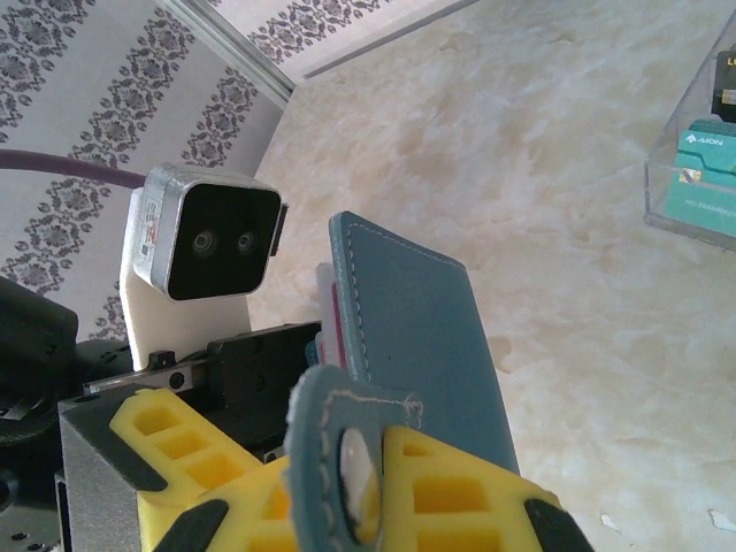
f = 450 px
Out of the spot at pixel 482,48 and the teal card seen at 704,190, which is closer in? Reply in plain English.
The teal card seen at 704,190.
Out of the spot at pixel 542,296 and the spot at pixel 185,309, which is closer in? Reply in plain English.
The spot at pixel 185,309.
Out of the spot at pixel 39,59 and the spot at pixel 568,380, which is closer in? Reply in plain English.
The spot at pixel 568,380.
